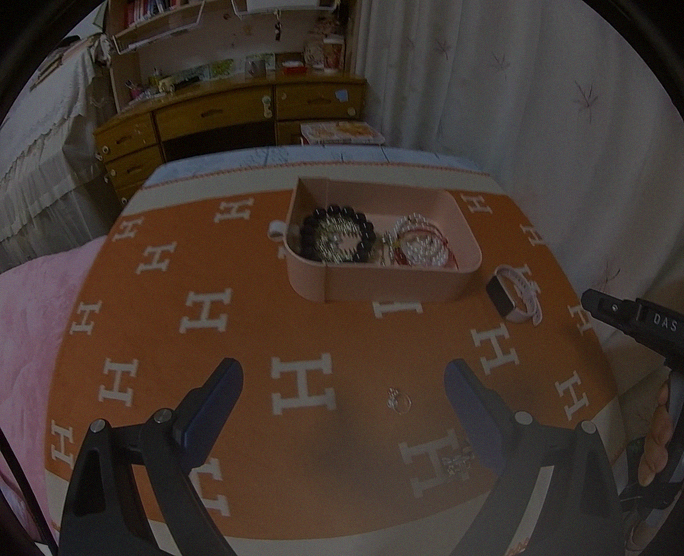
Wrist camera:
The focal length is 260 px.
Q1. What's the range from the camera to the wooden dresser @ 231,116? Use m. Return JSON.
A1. {"value_m": 0.784}

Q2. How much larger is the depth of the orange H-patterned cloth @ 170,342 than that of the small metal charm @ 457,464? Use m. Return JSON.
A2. {"value_m": 0.045}

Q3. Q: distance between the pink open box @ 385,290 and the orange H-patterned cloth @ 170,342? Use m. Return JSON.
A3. {"value_m": 0.196}

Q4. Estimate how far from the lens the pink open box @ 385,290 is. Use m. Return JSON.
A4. {"value_m": 0.220}

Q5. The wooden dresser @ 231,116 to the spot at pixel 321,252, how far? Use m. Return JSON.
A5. {"value_m": 0.916}

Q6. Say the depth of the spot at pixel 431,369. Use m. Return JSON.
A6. {"value_m": 0.199}

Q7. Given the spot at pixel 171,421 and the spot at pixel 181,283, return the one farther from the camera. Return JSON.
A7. {"value": "spot at pixel 181,283"}

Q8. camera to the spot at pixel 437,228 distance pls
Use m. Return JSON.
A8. {"value_m": 0.303}

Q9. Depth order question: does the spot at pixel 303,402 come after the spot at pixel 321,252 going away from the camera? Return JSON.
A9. {"value": false}

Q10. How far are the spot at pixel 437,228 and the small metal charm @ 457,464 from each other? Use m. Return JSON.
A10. {"value_m": 0.258}

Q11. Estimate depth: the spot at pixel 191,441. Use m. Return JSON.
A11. {"value_m": 0.061}

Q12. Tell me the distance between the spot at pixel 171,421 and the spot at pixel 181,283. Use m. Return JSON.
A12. {"value_m": 0.208}

